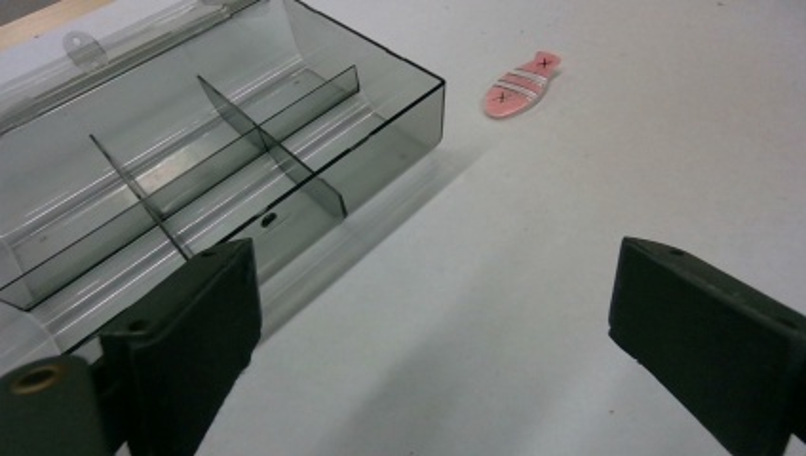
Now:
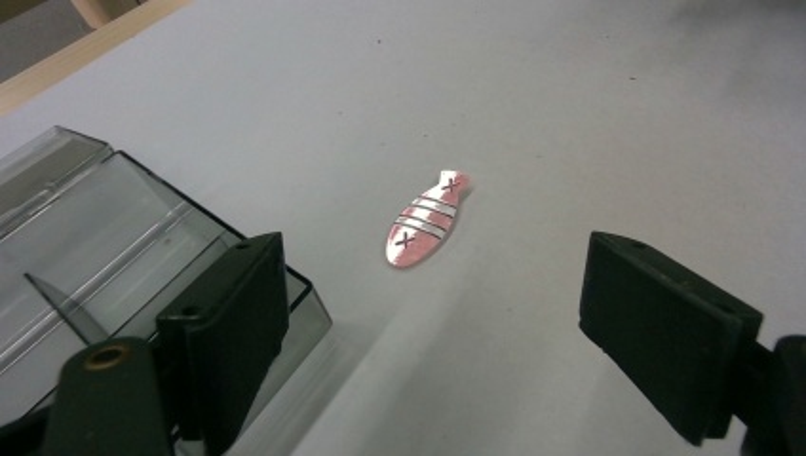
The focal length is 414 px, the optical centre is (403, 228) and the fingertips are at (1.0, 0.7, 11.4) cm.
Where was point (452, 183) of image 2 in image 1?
[546, 61]
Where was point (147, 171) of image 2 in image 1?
[303, 6]
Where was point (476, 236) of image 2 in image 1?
[562, 105]
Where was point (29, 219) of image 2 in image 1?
[212, 27]
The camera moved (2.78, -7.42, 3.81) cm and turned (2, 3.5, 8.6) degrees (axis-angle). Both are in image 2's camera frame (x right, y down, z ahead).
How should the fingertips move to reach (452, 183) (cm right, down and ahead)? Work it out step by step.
In image 1: (546, 61)
Lens distortion: small
Corrected for the turn = (546, 61) rotated by (-2, -3.5, -8.6) degrees = (492, 63)
Shift in y = 63 - 183 = -120 px
Pixels from centre = 63 - 228 = -165 px
Depth = (focal length * move down - pixels from centre * move ahead) / shift = (414 * (-7.42) - (-165) * 3.81) / (-120) = (-3071.88 - (-628.65)) / (-120) = -2443.23 / (-120) = 20.4 cm
Right of the camera = (x - centre x) * depth / focal length = (452 - 403) * 20.4 / 414 = 2.4 cm
Down from the camera = (y - centre y) * depth / focal length = (183 - 228) * 20.4 / 414 = -2.2 cm
From the fingertips = (right, down, depth) - fingertips = (2.4, -2.2, 20.4) - (1.0, 0.7, 11.4) = (1.4, -2.9, 9.0) cm
Between the fingers? no
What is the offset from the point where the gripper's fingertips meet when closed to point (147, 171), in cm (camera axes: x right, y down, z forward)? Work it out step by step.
In image 1: (303, 6)
Lens distortion: small
Corrected for the turn = (303, 6) rotated by (-2, -3.5, -8.6) degrees = (247, 39)
Shift in y = 39 - 171 = -132 px
Pixels from centre = 39 - 228 = -189 px
Depth = (focal length * move down - pixels from centre * move ahead) / shift = (414 * (-7.42) - (-189) * 3.81) / (-132) = (-3071.88 - (-720.09)) / (-132) = -2351.79 / (-132) = 17.8 cm
Right of the camera = (x - centre x) * depth / focal length = (147 - 403) * 17.8 / 414 = -11.0 cm
Down from the camera = (y - centre y) * depth / focal length = (171 - 228) * 17.8 / 414 = -2.5 cm
From the fingertips = (right, down, depth) - fingertips = (-11.0, -2.5, 17.8) - (1.0, 0.7, 11.4) = (-12.0, -3.2, 6.4) cm
Between the fingers? no
